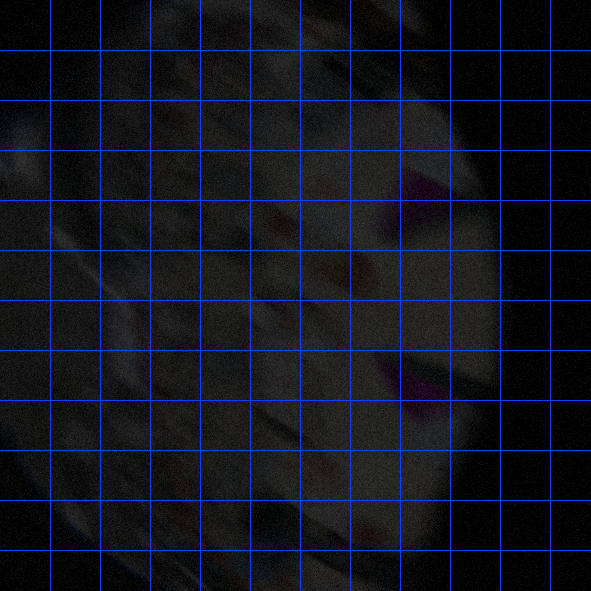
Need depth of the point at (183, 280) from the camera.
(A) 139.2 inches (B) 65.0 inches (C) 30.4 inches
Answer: B
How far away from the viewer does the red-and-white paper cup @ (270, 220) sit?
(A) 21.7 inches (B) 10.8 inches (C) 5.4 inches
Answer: A
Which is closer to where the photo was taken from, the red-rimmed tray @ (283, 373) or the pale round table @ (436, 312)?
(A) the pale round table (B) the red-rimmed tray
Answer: A
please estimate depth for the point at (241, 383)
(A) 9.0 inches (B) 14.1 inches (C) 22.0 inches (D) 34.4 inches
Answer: D
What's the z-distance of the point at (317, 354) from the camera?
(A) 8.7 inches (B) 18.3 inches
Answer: B
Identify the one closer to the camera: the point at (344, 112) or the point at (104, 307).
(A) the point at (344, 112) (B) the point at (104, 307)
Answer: A
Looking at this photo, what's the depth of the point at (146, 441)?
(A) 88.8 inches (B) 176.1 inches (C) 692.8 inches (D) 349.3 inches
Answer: B
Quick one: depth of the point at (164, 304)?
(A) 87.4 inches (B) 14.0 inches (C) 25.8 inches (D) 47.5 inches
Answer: A
